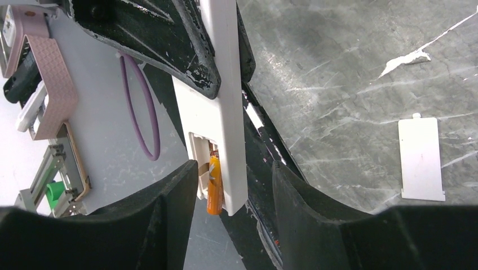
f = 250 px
**Question:** Can you confirm the jaws are lined up with the remote control at x=225, y=112 to within 1.7 centimetres? Write 1 for yes and 0 for no.
**Answer:** 0

**Question:** Horizontal alignment with the orange battery at x=214, y=185 requires moving which way, left or right?
**Answer:** left

**Question:** Camera view: the white battery cover at x=421, y=159 left or right of the gripper?
**Answer:** right

**Question:** Looking down the gripper's axis, how far ahead of the tips is the white battery cover at x=421, y=159 (cm)? Leave out the unit.
**Answer:** 2

